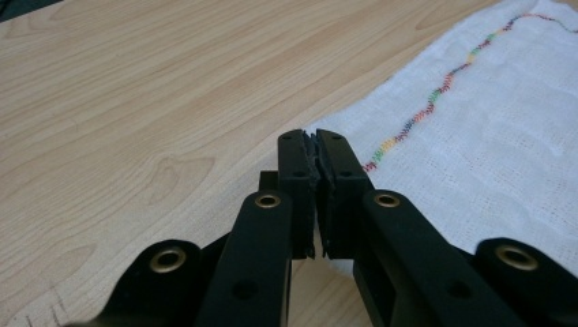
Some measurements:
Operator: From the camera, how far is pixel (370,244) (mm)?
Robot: 75
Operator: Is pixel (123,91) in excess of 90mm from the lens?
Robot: yes
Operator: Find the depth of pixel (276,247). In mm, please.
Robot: 62
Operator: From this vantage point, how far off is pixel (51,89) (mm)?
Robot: 176
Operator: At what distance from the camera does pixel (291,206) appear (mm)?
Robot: 76
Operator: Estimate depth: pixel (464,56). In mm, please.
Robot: 200
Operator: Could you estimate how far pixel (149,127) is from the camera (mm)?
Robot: 165
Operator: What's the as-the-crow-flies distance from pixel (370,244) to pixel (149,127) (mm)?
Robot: 140
